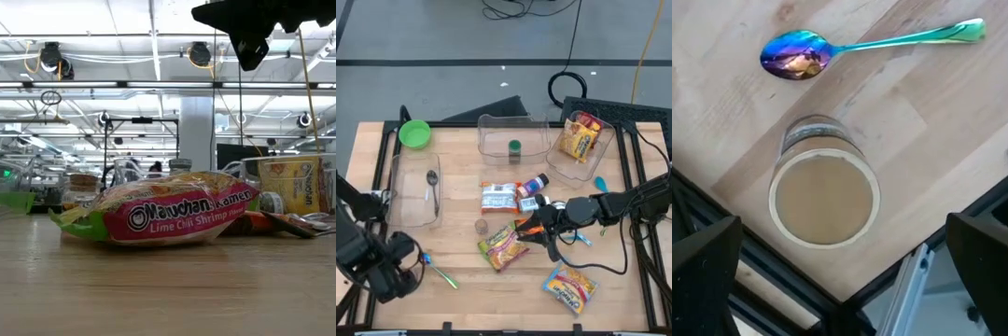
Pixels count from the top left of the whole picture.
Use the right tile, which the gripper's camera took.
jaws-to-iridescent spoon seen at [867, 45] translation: Right: 3.0 cm / up: 6.7 cm / forward: 14.9 cm
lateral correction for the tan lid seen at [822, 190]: Left: 0.6 cm
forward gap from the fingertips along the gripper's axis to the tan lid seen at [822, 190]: 4.5 cm
